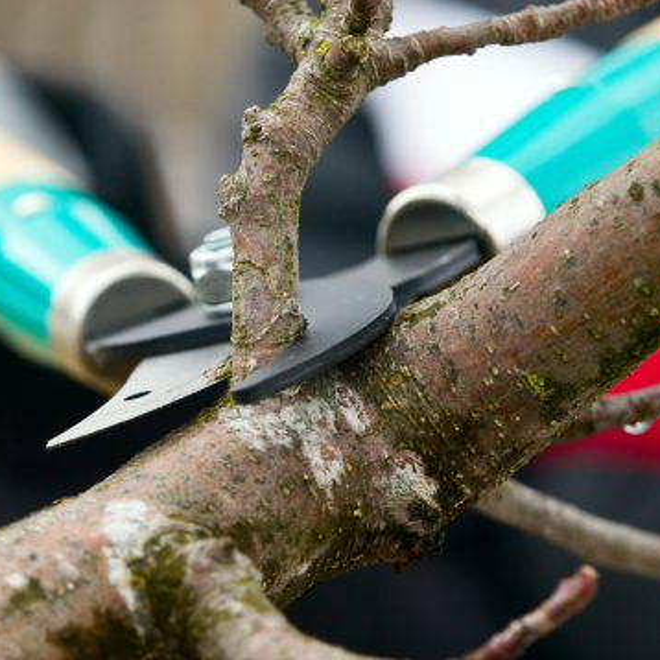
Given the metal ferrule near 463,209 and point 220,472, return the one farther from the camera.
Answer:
The metal ferrule near 463,209, it's more distant.
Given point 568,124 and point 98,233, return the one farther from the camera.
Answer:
Point 98,233, it's more distant.
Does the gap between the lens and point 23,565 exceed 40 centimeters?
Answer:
no
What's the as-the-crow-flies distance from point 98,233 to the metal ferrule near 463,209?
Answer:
12.0 centimeters or so.
